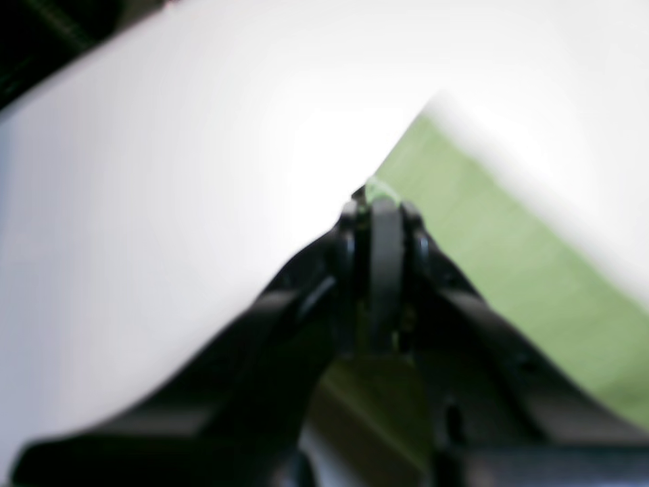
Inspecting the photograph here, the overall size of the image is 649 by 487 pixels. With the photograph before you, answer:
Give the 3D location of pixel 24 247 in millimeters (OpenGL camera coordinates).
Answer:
(-152, -2, -207)

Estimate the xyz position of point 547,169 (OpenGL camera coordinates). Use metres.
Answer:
(0.168, 0.056, -0.259)

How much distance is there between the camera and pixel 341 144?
0.24 m

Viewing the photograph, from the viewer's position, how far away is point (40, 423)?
0.18 meters

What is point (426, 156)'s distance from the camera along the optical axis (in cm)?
25.0

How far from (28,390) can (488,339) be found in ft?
0.70

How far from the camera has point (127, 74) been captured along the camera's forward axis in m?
0.24

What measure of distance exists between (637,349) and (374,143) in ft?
0.75

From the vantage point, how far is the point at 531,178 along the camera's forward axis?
0.26 meters

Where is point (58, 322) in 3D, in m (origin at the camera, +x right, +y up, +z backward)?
(-0.130, -0.039, -0.198)

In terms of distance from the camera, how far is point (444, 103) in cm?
26.4

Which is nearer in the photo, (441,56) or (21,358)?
(21,358)

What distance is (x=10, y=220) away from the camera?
210 millimetres

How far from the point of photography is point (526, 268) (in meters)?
0.23

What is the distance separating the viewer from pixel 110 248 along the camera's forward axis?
0.21 metres

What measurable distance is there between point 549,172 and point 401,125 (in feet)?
0.39

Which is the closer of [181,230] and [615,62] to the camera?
[181,230]

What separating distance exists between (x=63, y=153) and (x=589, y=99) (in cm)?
37.8

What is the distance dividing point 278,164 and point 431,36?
6.38 inches

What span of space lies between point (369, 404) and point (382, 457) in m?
0.03

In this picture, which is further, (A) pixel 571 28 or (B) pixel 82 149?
(A) pixel 571 28
